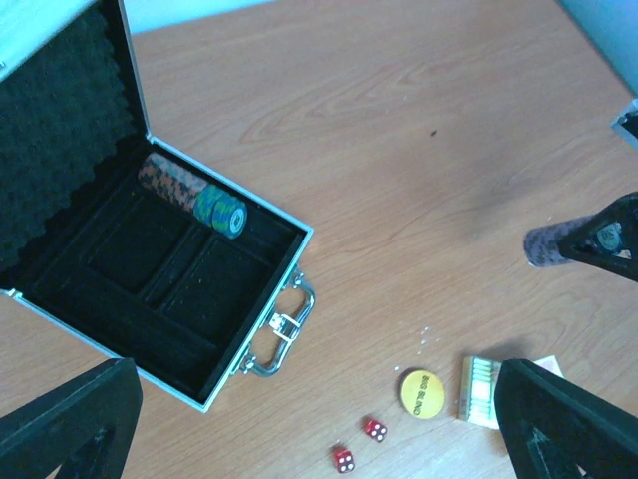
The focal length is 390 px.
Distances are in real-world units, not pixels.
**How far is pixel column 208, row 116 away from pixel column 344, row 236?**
22.3 centimetres.

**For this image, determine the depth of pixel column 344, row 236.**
45.5 centimetres.

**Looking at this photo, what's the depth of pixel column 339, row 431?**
38.7 centimetres.

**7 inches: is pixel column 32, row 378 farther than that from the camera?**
Yes.

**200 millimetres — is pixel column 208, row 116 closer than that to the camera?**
No.

